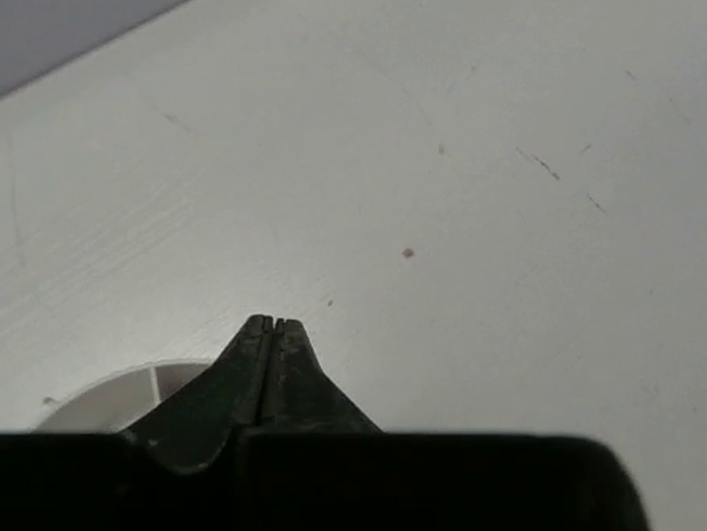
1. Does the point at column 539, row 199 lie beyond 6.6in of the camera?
Yes
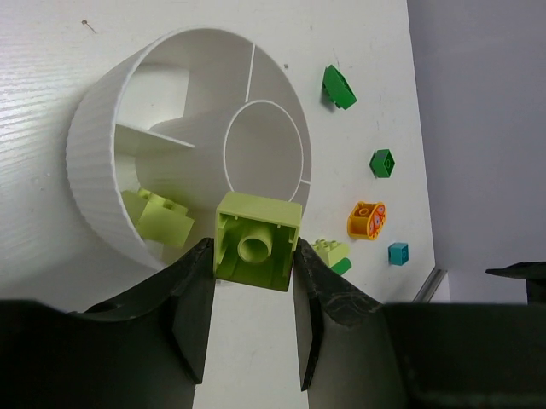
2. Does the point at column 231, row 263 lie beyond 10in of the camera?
No
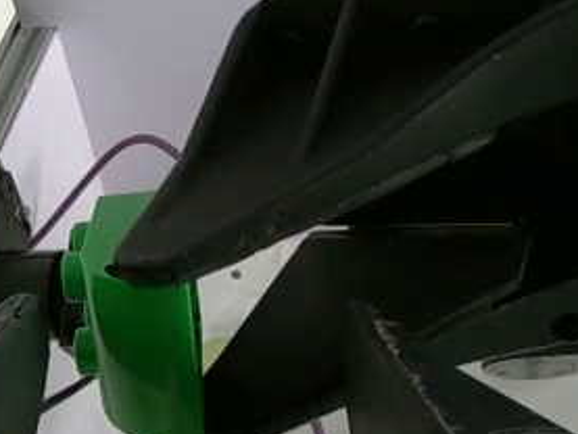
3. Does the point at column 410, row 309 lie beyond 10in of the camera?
No
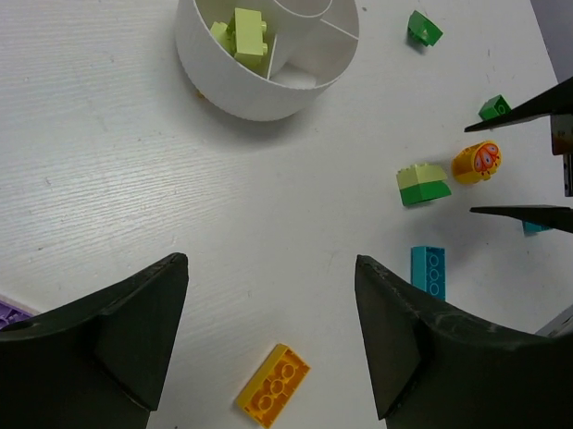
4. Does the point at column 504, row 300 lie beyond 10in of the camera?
Yes
